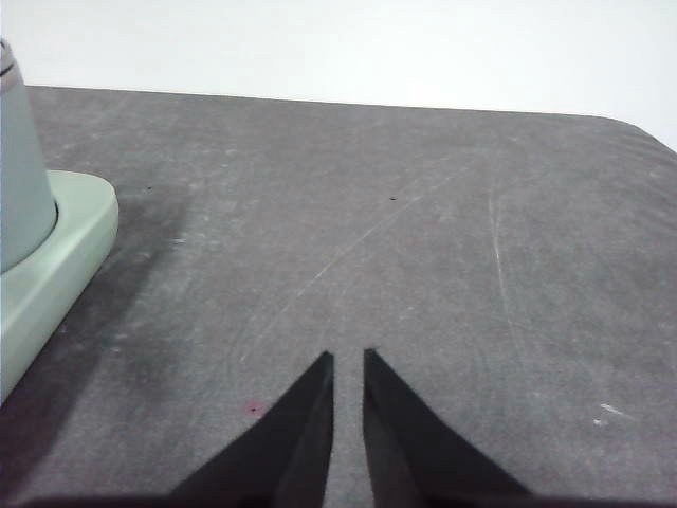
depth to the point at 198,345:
28.2 cm
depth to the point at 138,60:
65.3 cm
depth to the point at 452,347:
29.4 cm
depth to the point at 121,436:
23.0 cm
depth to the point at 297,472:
7.7 cm
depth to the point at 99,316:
29.6 cm
